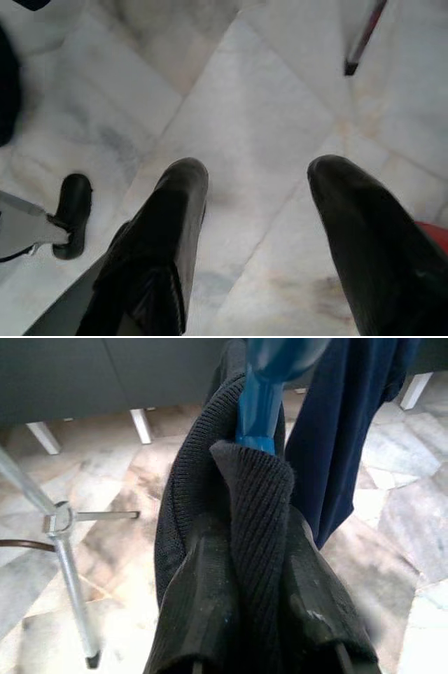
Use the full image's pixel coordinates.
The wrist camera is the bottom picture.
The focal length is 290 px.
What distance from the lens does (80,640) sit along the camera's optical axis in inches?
27.76

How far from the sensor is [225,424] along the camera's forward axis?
0.088 metres

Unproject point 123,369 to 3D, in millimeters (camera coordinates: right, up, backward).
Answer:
(-297, 402, -816)

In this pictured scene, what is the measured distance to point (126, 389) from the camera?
0.864m

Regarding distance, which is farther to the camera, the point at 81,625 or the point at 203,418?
the point at 81,625

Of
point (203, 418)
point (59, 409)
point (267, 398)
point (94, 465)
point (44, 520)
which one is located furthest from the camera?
point (94, 465)

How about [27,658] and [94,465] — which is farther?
[94,465]

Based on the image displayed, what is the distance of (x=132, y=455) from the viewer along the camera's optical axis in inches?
43.10

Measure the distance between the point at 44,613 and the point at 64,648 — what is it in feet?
0.407

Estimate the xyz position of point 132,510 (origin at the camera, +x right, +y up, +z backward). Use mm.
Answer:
(-308, -10, -930)

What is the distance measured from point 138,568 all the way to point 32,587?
0.309 meters

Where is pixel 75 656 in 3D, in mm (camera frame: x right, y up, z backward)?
(-363, -361, -684)

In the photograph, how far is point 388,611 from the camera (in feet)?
2.285

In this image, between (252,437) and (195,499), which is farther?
(195,499)

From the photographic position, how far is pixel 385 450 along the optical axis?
1.018 meters

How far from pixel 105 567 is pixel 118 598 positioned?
106 millimetres

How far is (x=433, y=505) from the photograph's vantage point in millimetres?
868

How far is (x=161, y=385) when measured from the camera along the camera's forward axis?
866mm

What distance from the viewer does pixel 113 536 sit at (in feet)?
2.867

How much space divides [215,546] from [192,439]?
43 mm

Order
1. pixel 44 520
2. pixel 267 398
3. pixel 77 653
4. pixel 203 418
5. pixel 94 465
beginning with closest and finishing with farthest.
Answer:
1. pixel 267 398
2. pixel 203 418
3. pixel 44 520
4. pixel 77 653
5. pixel 94 465

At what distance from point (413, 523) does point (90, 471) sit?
1.109m
